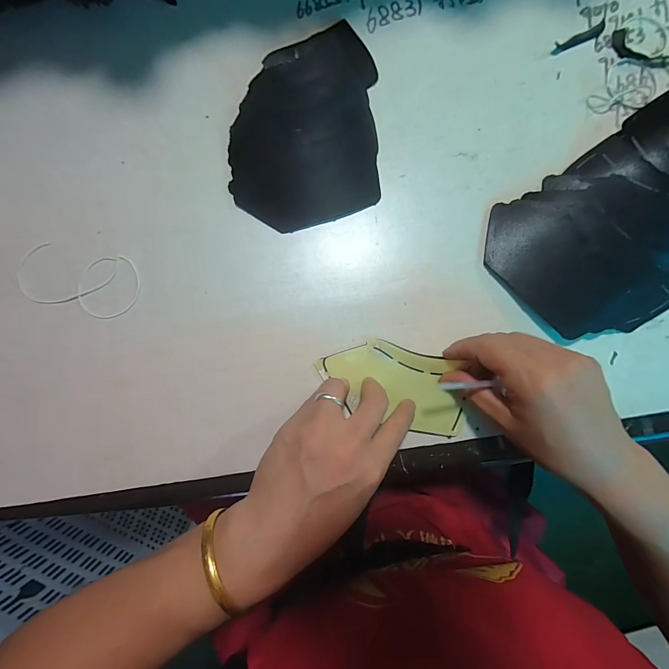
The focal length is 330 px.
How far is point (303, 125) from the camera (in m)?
0.29
